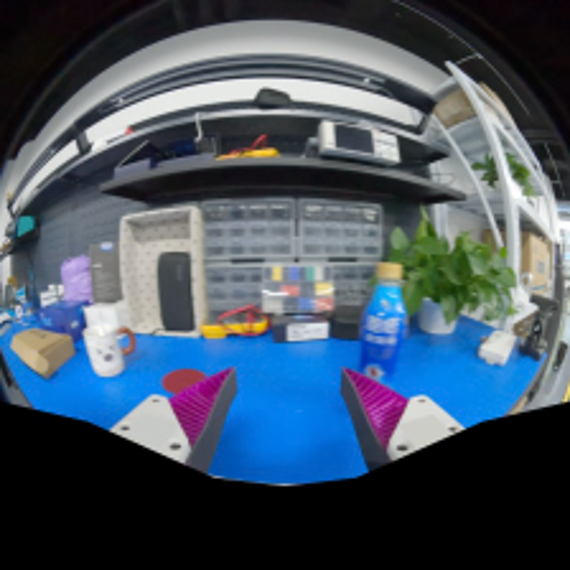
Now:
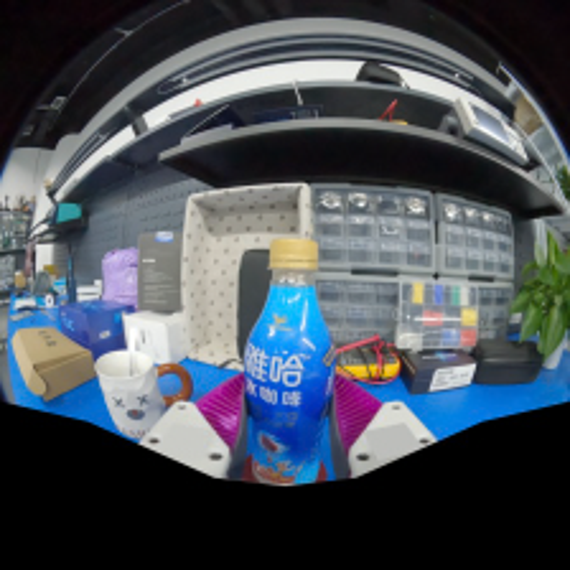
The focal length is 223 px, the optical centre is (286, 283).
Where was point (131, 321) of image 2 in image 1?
[91, 312]
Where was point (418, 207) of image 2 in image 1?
[281, 210]
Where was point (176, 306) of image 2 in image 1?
[119, 296]
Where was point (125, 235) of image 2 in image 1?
[72, 242]
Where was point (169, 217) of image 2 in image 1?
[105, 225]
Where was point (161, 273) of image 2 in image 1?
[107, 273]
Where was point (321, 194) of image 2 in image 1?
[209, 208]
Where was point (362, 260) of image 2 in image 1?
[238, 253]
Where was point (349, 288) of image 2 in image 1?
[230, 273]
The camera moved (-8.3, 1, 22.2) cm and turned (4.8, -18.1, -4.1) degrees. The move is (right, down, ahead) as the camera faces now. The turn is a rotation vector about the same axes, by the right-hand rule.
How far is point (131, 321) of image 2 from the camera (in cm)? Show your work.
Same point in image 1: (91, 312)
Lens distortion: too large to triangulate
Estimated depth ≈ 39.6 cm
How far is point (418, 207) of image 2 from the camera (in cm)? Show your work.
Same point in image 1: (281, 210)
Lens distortion: too large to triangulate
Estimated depth ≈ 39.0 cm
